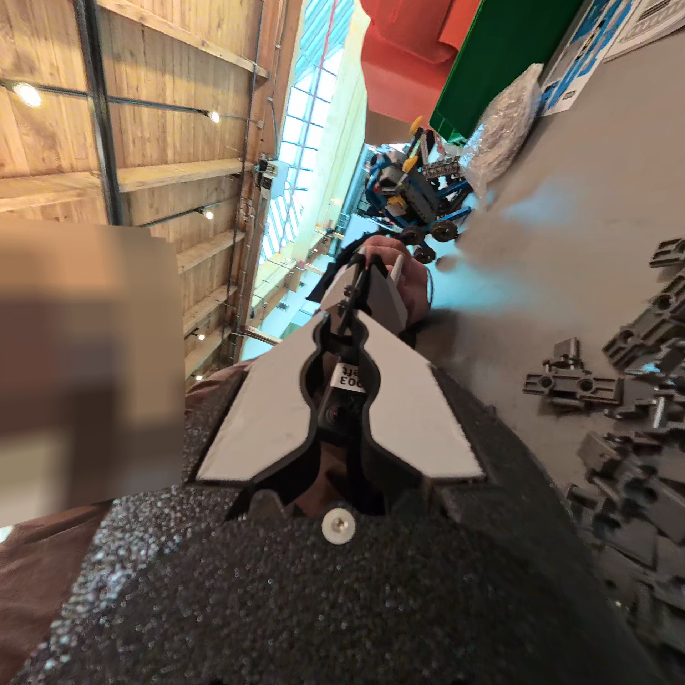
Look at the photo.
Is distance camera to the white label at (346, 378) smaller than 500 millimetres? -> yes
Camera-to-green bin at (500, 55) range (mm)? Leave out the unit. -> 354
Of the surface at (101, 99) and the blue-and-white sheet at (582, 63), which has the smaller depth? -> blue-and-white sheet at (582, 63)
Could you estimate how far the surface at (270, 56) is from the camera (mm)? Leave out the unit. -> 4172
